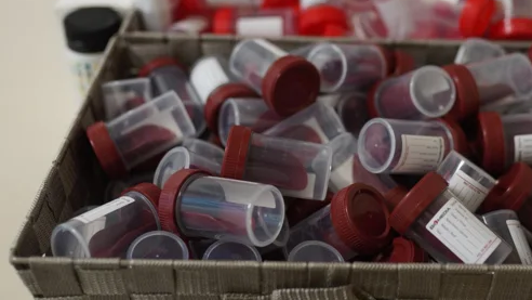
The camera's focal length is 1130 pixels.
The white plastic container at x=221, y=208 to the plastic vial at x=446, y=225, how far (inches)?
4.9 inches.
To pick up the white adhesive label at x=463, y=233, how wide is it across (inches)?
0.9 inches.
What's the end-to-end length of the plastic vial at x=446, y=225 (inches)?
2.5 inches.
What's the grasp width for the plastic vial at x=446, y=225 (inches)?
1.3 inches.
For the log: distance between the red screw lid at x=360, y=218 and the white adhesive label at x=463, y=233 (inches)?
2.2 inches.
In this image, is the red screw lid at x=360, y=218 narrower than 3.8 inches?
Yes.
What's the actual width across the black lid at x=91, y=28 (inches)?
1.6 inches.
